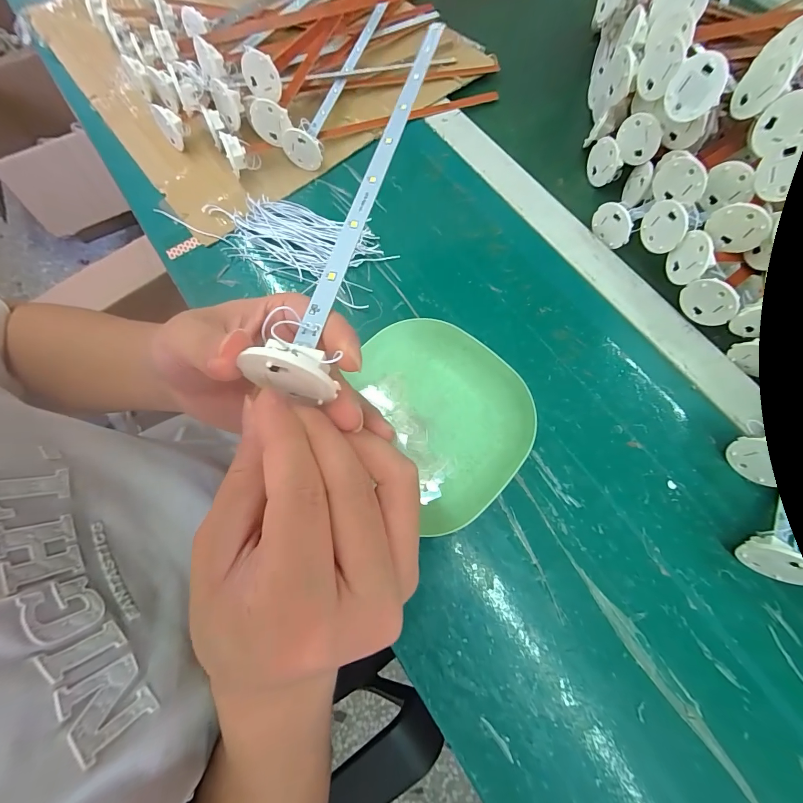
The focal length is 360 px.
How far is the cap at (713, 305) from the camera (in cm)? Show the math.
Edge pixels: (678, 301), (740, 301)
Physical size: about 4.9 cm
Size in pixels = 740 - 678 = 62 px
Depth = focal length * physical size / size in pixels = 360 * 4.9 / 62 = 28.5 cm
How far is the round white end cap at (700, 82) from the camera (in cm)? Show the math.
Edge pixels: (720, 53), (674, 121)
Physical size: about 6.2 cm
Size in pixels = sqrt((720 - 674)^2 + (121 - 53)^2) = 82 px
Depth = focal length * physical size / size in pixels = 360 * 6.2 / 82 = 27.2 cm
